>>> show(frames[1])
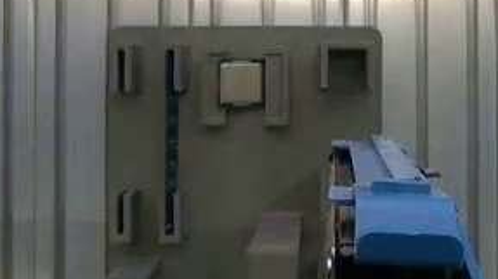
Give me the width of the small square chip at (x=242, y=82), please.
around 3.2cm
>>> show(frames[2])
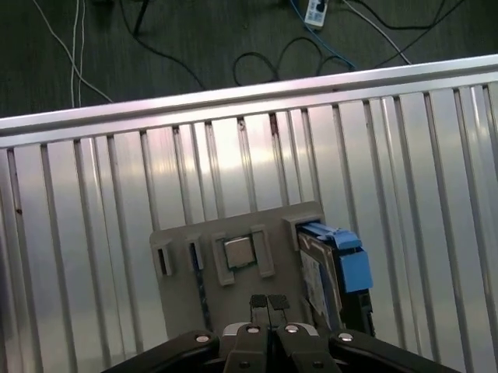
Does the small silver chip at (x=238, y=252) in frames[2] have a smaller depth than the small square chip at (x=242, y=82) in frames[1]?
yes
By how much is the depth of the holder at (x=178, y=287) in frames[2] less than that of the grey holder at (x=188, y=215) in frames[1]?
15.9cm
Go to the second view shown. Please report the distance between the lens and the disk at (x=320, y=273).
around 26.2cm
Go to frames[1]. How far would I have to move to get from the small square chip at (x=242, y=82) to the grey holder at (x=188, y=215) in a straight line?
around 11.0cm
